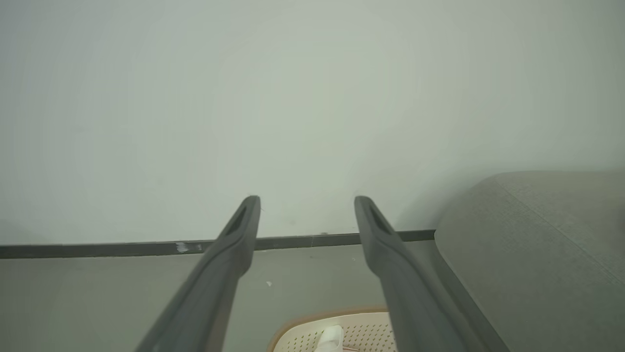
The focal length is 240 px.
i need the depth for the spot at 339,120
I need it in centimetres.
approximately 49.4 centimetres

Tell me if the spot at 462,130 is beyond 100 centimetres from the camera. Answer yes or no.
no

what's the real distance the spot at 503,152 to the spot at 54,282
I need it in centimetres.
approximately 112.5 centimetres

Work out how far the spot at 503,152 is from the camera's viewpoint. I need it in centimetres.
approximately 61.5 centimetres

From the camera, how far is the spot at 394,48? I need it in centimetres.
approximately 43.0 centimetres

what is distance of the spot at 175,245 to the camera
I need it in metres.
approximately 0.613 metres

